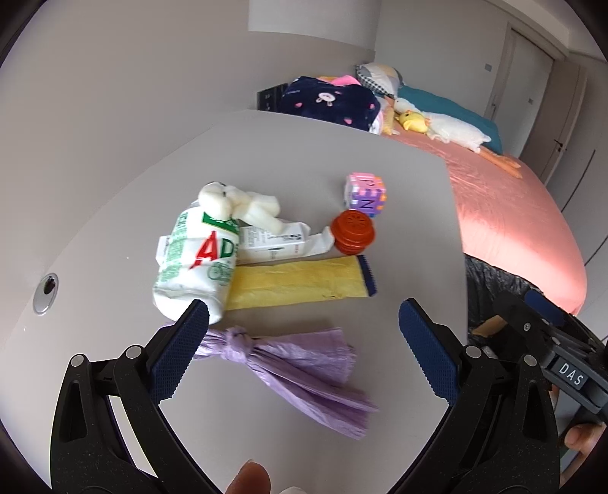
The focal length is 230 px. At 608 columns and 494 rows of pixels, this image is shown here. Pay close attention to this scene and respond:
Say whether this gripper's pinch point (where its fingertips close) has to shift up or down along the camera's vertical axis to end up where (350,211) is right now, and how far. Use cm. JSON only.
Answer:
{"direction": "up", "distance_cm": 6.5}

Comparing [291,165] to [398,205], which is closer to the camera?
[398,205]

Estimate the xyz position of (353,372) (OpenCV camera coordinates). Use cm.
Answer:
(3.7, 10.1, 15.8)

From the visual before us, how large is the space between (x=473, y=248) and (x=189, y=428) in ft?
3.53

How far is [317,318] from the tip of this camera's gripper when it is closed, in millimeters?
65

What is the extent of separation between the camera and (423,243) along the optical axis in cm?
25.5

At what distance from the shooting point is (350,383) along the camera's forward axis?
15.3 centimetres

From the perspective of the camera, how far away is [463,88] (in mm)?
1887

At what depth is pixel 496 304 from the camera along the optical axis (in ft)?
0.40

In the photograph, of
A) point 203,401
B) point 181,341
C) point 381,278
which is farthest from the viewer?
point 381,278

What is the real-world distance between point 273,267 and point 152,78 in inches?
14.01

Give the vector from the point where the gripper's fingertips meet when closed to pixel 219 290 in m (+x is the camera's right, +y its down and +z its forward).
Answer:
(-0.057, -0.002, 0.016)

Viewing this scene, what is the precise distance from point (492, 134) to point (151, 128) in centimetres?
212.1

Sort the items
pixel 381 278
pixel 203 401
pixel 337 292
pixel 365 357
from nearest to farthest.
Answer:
pixel 203 401 → pixel 365 357 → pixel 337 292 → pixel 381 278

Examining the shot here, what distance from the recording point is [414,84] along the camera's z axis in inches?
83.70

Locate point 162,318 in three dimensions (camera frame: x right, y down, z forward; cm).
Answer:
(-12.6, 6.7, 17.1)

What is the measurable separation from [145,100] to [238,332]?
0.37 m

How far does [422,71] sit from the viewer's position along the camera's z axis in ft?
6.46

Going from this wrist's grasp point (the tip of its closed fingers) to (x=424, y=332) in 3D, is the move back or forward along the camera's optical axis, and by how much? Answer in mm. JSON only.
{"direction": "back", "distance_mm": 52}

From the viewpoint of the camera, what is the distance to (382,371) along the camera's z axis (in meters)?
0.16

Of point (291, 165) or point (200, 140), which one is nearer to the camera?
point (291, 165)

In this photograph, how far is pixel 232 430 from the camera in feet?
0.40

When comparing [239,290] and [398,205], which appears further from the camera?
[398,205]

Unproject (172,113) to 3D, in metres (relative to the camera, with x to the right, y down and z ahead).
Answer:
(-0.236, -0.228, 0.321)

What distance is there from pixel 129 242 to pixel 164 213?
0.06 meters

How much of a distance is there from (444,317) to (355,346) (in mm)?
98

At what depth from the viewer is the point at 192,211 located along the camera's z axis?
0.18 metres
